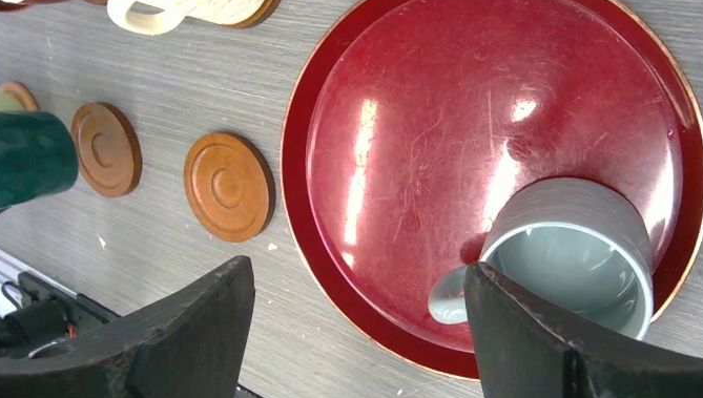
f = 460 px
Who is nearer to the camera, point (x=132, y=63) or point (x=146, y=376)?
point (x=146, y=376)
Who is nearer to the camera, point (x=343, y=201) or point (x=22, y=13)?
point (x=343, y=201)
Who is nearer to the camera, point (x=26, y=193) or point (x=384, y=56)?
point (x=384, y=56)
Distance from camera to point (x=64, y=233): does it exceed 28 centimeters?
Yes
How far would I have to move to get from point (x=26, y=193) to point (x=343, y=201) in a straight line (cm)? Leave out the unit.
29.0
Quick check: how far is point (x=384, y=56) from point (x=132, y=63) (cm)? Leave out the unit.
29.0
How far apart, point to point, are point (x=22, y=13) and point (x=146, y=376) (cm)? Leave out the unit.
64.5
